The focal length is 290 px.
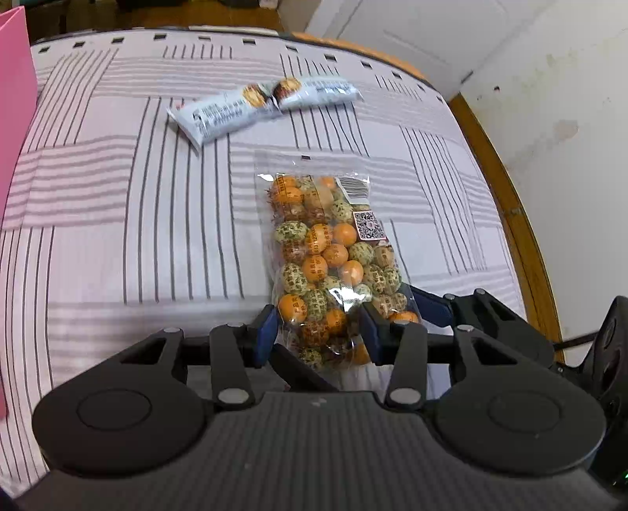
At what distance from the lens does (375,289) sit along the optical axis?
0.17 m

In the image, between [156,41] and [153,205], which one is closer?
[153,205]

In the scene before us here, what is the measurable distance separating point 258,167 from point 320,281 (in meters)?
0.11

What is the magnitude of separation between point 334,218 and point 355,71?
26.8cm

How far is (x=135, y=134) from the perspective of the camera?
18.6 centimetres

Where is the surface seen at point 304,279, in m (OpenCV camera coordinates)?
(-0.007, 0.019, 0.155)

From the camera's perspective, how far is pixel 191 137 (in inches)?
7.50

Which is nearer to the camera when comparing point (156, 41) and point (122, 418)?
point (122, 418)

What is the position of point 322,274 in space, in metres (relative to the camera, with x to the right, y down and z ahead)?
(0.003, 0.017, 0.156)

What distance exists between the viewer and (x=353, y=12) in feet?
2.97

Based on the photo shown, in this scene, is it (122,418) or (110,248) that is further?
(110,248)

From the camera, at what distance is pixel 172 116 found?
0.634 ft

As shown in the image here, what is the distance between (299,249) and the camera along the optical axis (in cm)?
16.2

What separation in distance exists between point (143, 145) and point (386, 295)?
0.20 m

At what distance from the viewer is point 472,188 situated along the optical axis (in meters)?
0.34

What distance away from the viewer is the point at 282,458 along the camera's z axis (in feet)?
0.14

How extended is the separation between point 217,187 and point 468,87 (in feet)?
5.70

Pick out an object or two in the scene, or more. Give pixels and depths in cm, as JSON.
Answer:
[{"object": "striped cloth", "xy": [118, 236], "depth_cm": 15.6}]
